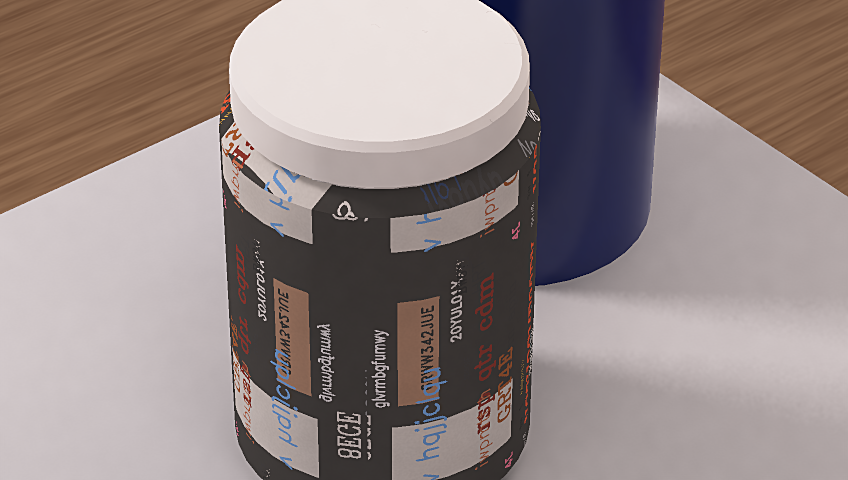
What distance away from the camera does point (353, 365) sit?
2.375 ft

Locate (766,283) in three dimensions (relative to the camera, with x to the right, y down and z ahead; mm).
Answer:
(106, 13, 849)

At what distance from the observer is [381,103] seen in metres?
0.696

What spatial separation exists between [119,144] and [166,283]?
1.171m

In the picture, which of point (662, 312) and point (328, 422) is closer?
point (328, 422)

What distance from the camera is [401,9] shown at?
73.0cm

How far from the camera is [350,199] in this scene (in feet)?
2.274

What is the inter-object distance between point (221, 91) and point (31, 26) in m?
0.175

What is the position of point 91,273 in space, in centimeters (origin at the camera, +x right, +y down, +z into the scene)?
(-10.3, 1.0, 85.2)

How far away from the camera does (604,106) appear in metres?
0.814

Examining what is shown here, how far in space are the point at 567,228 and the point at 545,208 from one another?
0.012 metres

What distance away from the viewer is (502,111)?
69.6cm

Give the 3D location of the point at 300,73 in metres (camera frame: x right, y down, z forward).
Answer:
(-0.032, -0.043, 0.707)

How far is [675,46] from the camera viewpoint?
2108 millimetres

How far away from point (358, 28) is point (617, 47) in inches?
4.31

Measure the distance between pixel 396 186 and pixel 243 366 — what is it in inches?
3.56

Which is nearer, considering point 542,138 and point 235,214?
point 235,214

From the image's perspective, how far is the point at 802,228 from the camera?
0.870 meters

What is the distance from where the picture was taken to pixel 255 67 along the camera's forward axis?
70.9 centimetres

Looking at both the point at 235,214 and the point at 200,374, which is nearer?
the point at 235,214
